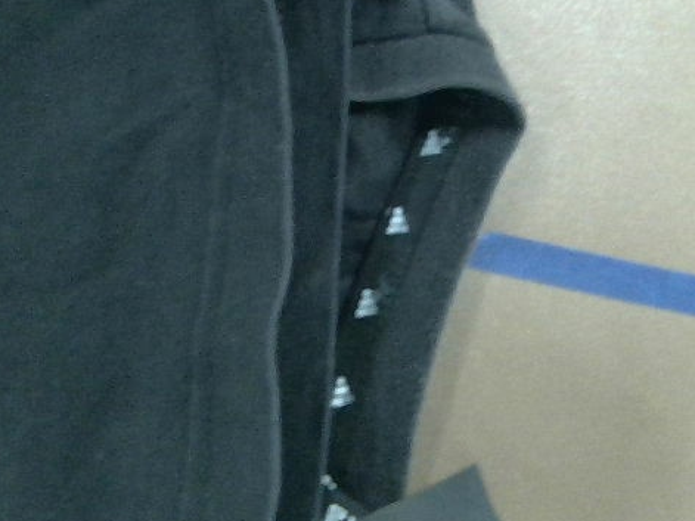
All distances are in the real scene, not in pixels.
how far away is the spot at pixel 617,480 from the spot at pixel 443,248
Answer in a sentence.
Answer: The vector from the spot at pixel 443,248 to the spot at pixel 617,480 has a length of 2.7 inches.
Estimate the distance that separates the spot at pixel 427,83 and the spot at pixel 384,452. Answer in a sentence.
Answer: The spot at pixel 427,83 and the spot at pixel 384,452 sit about 3.2 inches from each other.
Distance of the spot at pixel 384,452 from the lens? Answer in a sentence.
Answer: The estimated depth of the spot at pixel 384,452 from the camera is 6.0 inches.
the depth at the spot at pixel 427,83? Answer in a sentence.
Answer: From the viewpoint of this photo, the spot at pixel 427,83 is 5.9 inches away.
Give me the depth of the spot at pixel 315,208. Answer in a sentence.
Answer: The spot at pixel 315,208 is at a depth of 6.0 inches.
How far would I have to move to get from the spot at pixel 81,198 to the spot at pixel 315,208 in a straight line? Answer in a sentence.
Answer: Between the spot at pixel 81,198 and the spot at pixel 315,208, the distance is 2.0 inches.
Could you estimate how far the spot at pixel 617,480 is from the camera? Answer in a sentence.
Answer: The spot at pixel 617,480 lies at roughly 6.2 inches from the camera.
